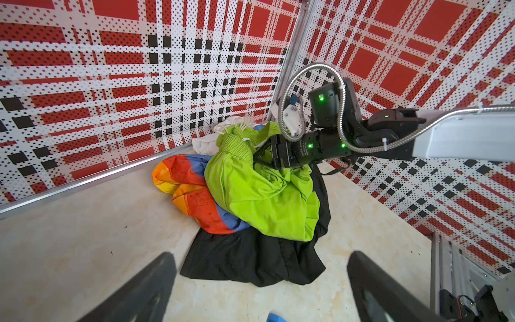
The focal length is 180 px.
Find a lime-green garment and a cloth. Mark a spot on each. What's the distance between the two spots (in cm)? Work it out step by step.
Lime-green garment: at (270, 197), depth ≈ 37.2 cm
Cloth: at (177, 175), depth ≈ 41.1 cm
Gap in the image plane ≈ 21.4 cm
Depth gap = 41.1 − 37.2 = 3.9 cm
Total distance = √(gap in the image plane² + depth gap²) = √(21.4² + 3.9²) = 21.8 cm
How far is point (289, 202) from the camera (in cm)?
38.8
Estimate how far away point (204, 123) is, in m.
0.636
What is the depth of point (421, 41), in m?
0.487
